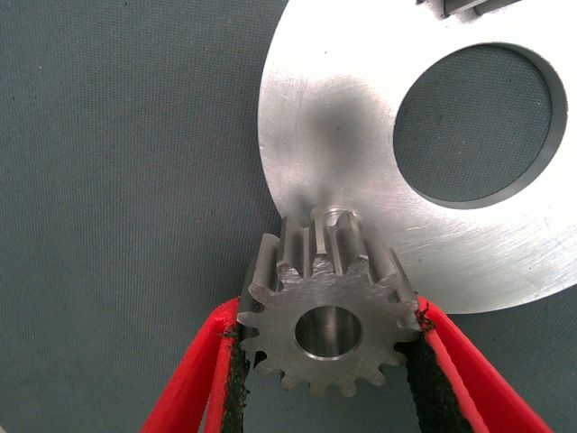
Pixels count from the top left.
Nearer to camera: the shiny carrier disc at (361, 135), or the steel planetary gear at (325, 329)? The steel planetary gear
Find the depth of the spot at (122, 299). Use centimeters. 16 centimeters
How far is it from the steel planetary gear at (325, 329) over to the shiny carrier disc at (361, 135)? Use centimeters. 6 centimeters
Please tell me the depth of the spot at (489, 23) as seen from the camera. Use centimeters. 9 centimeters
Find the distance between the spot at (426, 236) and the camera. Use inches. 5 inches
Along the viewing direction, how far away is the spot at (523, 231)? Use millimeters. 114 millimeters
